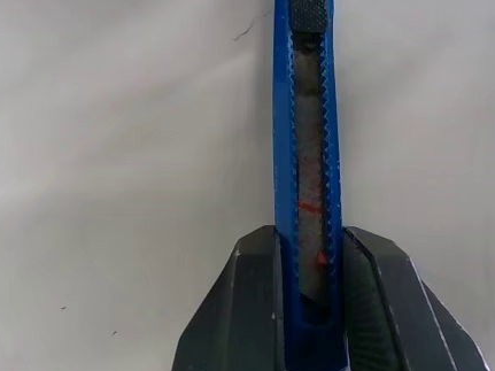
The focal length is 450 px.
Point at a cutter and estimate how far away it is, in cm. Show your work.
Location: (307, 165)
Opposite edges: (273, 163), (338, 160)
Span in pixels = √((338 - 273)² + (163 - 160)²) = 65 px
Real span ≈ 1.5 cm
Depth = focal length · real span / span in pixels = 450 · 1.5 / 65 = 10.4 cm
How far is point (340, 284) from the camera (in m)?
0.091
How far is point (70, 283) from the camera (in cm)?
9.8
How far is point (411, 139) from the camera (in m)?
0.117
